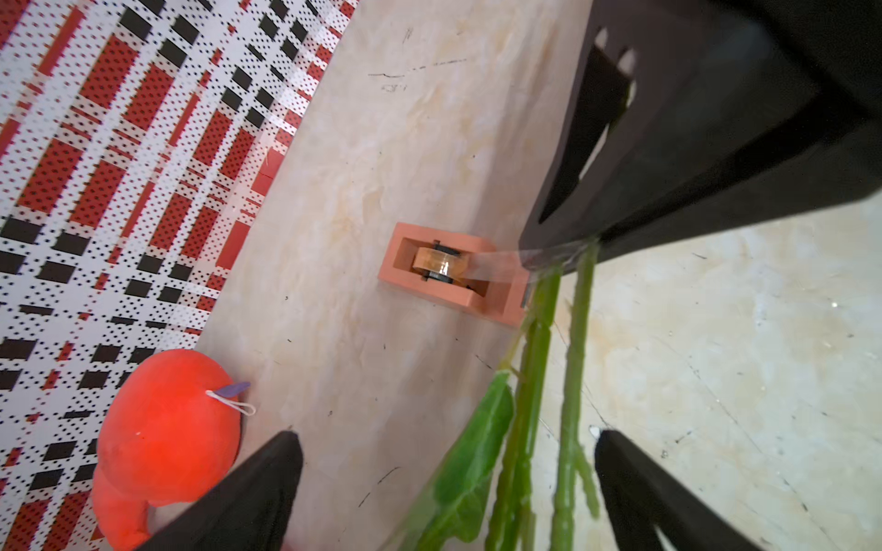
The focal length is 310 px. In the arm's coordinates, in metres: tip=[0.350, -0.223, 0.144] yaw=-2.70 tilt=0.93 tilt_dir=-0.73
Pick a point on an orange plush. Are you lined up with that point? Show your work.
Orange plush: at (170, 431)
Going straight down, the gripper lands at: (446, 447)
Offset right in the picture ~ -0.286 m
Offset up in the picture ~ -0.011 m, after correcting for the viewing angle (in raw pixels, the point is above the landing spot)
Picture right, in the arm's axes = (cos(yaw), sin(yaw)) = (cos(-2.70), sin(-2.70)) = (-0.904, -0.427)
Picture up, in the arm's axes = (-sin(yaw), cos(yaw)) = (0.427, -0.904)
Move = offset right * picture right + offset up * picture up = -0.286 * (-0.904, -0.427) + (-0.011) * (0.427, -0.904) = (0.254, 0.132) m
Target = tip + move = (0.350, -0.223) + (0.254, 0.132) = (0.604, -0.091) m
Distance to move = sqrt(0.254**2 + 0.132**2) = 0.286 m
Lined up (within 0.02 m)? 0.286 >= 0.02, so no
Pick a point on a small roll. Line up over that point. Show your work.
Small roll: at (433, 261)
Going straight down, the gripper lands at: (446, 447)
Offset right in the picture ~ -0.044 m
Offset up in the picture ~ 0.092 m
Picture right, in the arm's axes = (cos(yaw), sin(yaw)) = (cos(-2.70), sin(-2.70)) = (-0.904, -0.427)
Picture up, in the arm's axes = (-sin(yaw), cos(yaw)) = (0.427, -0.904)
Move = offset right * picture right + offset up * picture up = -0.044 * (-0.904, -0.427) + 0.092 * (0.427, -0.904) = (0.079, -0.064) m
Target = tip + move = (0.350, -0.223) + (0.079, -0.064) = (0.429, -0.287) m
Distance to move = sqrt(0.079**2 + (-0.064)**2) = 0.102 m
Lined up before moving (within 0.02 m)? 0.102 >= 0.02, so no
